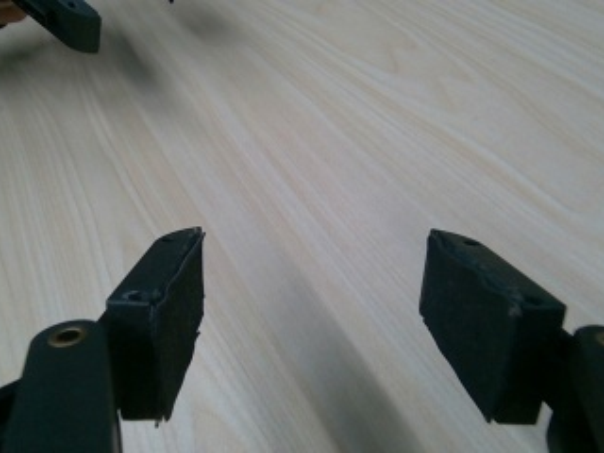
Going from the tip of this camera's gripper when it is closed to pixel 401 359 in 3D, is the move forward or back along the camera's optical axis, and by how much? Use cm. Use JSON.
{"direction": "forward", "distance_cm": 3.3}

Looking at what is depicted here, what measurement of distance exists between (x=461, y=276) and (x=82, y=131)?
0.770ft

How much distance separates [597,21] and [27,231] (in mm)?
317

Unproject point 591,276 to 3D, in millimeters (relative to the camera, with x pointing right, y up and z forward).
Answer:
(103, -18, 153)

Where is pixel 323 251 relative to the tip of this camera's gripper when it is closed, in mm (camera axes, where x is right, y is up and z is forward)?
(8, -2, 60)

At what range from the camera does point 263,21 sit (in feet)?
0.90

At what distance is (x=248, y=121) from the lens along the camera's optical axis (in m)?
0.22

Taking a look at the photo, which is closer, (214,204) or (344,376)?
(344,376)

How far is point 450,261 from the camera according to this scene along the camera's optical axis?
0.09 m

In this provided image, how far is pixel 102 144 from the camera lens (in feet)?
0.75

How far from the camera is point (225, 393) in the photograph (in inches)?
5.76

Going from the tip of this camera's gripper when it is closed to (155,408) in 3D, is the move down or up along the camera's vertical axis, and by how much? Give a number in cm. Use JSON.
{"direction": "down", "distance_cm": 2.4}

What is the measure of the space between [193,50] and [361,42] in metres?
0.11

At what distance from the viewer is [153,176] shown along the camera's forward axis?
20.9 centimetres

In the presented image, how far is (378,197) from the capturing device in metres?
0.18

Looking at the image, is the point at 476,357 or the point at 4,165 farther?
the point at 4,165

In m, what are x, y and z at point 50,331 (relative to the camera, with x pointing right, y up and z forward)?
(-0.042, -0.017, 0.065)

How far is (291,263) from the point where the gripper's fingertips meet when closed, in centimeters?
6.0

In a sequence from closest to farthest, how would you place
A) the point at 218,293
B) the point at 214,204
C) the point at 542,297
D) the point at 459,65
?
1. the point at 542,297
2. the point at 218,293
3. the point at 214,204
4. the point at 459,65

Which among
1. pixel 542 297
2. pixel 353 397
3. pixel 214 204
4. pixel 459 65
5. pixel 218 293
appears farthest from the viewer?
pixel 459 65

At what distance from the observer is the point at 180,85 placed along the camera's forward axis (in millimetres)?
249

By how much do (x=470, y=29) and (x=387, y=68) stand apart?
54 millimetres

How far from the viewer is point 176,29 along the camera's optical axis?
286mm

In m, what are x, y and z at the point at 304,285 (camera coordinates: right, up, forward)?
(0.001, -0.024, 0.165)

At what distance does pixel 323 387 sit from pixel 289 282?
1.69 inches
